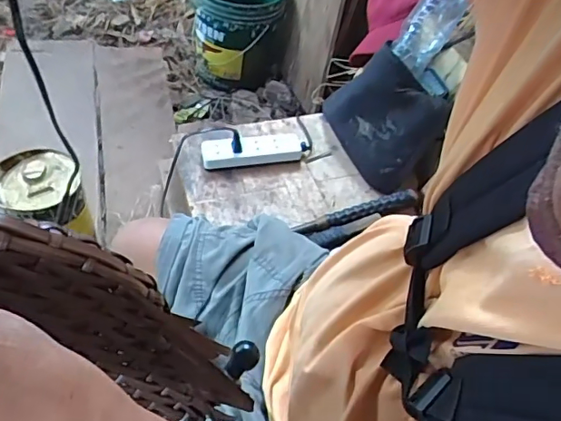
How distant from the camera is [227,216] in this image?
2.676 feet

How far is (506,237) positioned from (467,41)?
70.9 cm

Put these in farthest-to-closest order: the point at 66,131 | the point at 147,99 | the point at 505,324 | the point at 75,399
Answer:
the point at 147,99 → the point at 66,131 → the point at 505,324 → the point at 75,399

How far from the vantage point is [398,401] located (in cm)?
35.3

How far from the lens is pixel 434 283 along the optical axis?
0.342 meters

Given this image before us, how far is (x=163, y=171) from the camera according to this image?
966 mm

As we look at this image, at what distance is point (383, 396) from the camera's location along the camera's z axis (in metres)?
0.359

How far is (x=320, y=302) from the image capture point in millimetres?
434

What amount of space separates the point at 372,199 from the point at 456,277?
1.826 feet

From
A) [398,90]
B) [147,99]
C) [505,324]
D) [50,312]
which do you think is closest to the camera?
[505,324]

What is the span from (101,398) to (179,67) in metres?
1.813

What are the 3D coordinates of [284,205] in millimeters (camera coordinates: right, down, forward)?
(7, -8, 839)

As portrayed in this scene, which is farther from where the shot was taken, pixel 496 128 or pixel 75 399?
pixel 496 128

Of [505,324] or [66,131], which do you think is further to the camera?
[66,131]

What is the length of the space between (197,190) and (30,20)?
62.96 inches

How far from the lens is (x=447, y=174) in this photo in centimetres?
34.1

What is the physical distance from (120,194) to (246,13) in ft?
2.292

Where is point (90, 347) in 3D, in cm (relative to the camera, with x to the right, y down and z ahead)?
(-11.3, 8.2, 30.5)

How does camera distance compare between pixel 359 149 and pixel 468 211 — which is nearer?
pixel 468 211

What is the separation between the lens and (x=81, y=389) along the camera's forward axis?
0.211 metres

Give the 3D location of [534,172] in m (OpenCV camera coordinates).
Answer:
(0.129, -0.019, 0.261)

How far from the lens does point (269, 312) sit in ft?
1.790

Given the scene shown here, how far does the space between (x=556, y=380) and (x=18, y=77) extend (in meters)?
1.619
